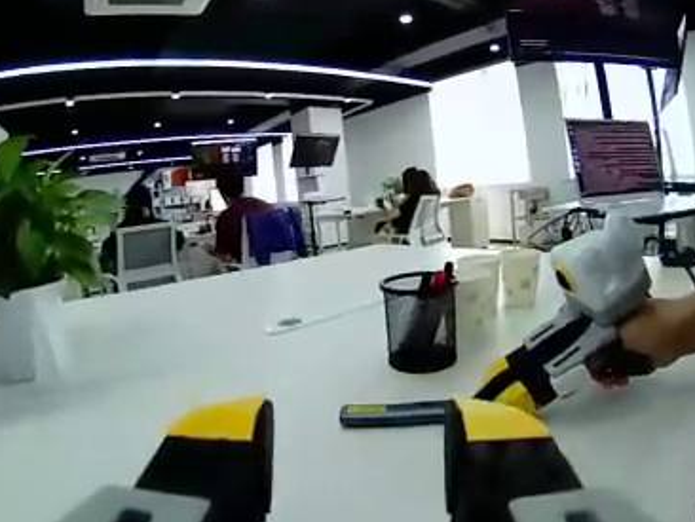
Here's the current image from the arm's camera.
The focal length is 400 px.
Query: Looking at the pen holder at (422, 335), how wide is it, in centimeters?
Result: 7.4 cm, roughly.
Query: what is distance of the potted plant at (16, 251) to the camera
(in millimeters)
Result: Its depth is about 341 mm.
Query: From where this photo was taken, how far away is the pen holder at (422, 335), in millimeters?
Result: About 409 mm from the camera.
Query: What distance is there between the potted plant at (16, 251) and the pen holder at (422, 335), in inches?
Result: It's about 18.7 in.
